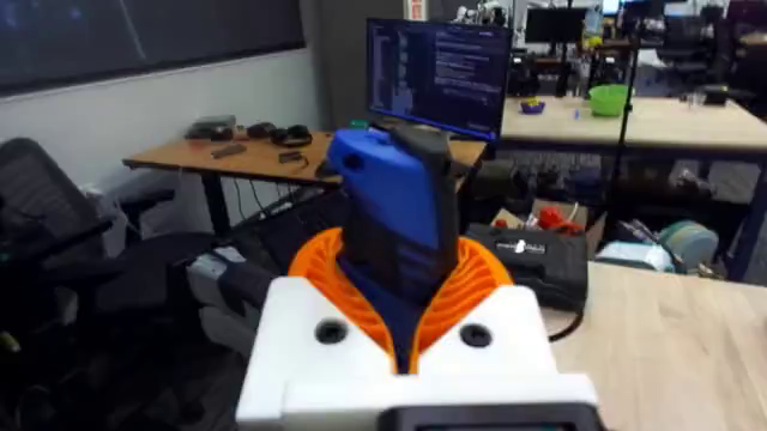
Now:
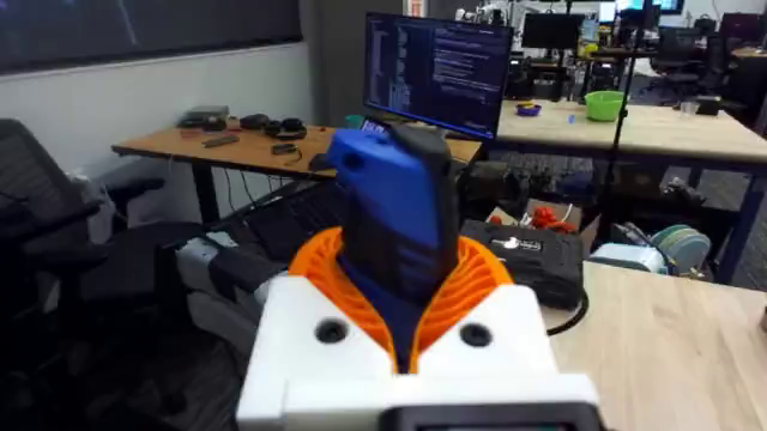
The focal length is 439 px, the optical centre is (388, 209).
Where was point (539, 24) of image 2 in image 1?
[542, 19]
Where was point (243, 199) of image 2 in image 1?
[253, 208]
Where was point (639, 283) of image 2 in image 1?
[645, 282]
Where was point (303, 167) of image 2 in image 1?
[310, 174]
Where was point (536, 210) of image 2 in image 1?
[541, 210]
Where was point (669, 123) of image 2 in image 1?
[676, 116]
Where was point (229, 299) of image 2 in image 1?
[238, 314]
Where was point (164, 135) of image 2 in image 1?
[173, 147]
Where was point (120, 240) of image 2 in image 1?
[132, 254]
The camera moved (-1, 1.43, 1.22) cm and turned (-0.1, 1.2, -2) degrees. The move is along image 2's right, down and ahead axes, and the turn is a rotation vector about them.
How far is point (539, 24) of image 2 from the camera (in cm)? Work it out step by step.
In image 1: (542, 19)
Lens distortion: small
With the camera's turn undone = (542, 19) rotated by (0.1, -1.2, 2) degrees = (538, 25)
Disparity in x = 538 - 539 = -1 px, too small to triangulate
Depth: about 558.0 cm
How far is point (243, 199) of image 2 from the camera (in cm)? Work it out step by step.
In image 1: (253, 208)
Lens distortion: small
With the camera's turn undone = (253, 208) rotated by (0.1, -1.2, 2) degrees = (243, 202)
Disparity in y = 202 - 199 = 3 px, too small to triangulate
Depth: about 340.6 cm
